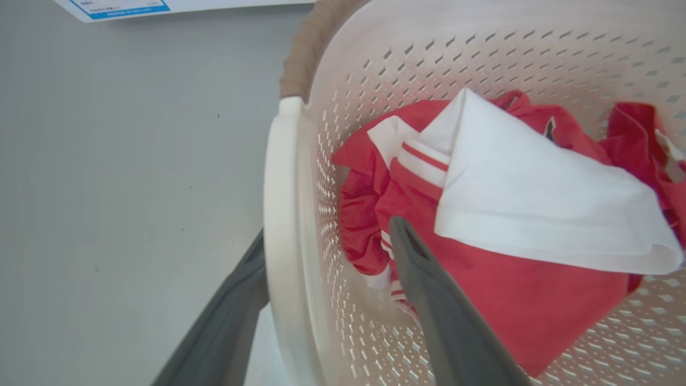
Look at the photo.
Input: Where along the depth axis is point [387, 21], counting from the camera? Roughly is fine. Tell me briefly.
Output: The range from the camera to point [387, 21] is 0.12 m.
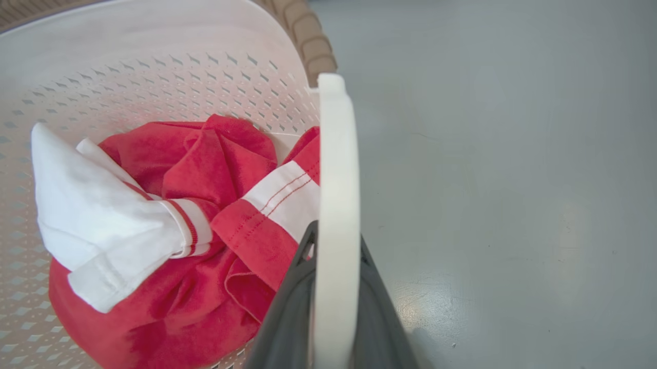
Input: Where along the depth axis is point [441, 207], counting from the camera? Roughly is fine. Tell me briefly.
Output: The range from the camera to point [441, 207] is 0.20 m.
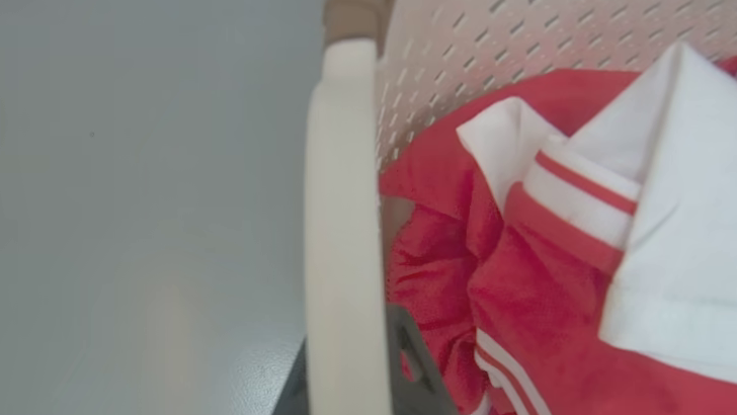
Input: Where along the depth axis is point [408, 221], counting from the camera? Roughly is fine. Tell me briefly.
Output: The range from the camera to point [408, 221] is 0.19 m.
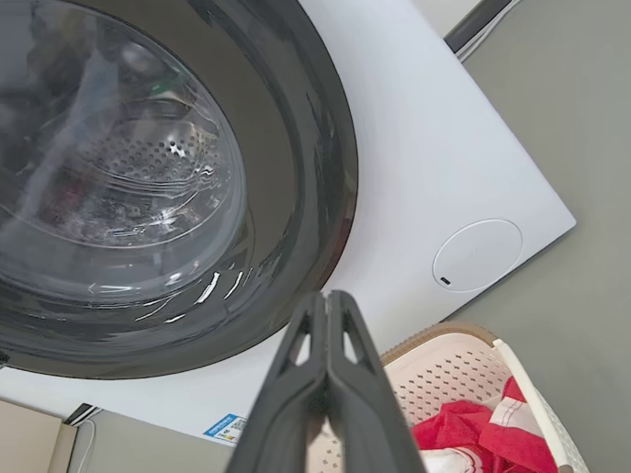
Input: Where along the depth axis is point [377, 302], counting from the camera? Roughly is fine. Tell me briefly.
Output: The range from the camera to point [377, 302] is 0.54 m.
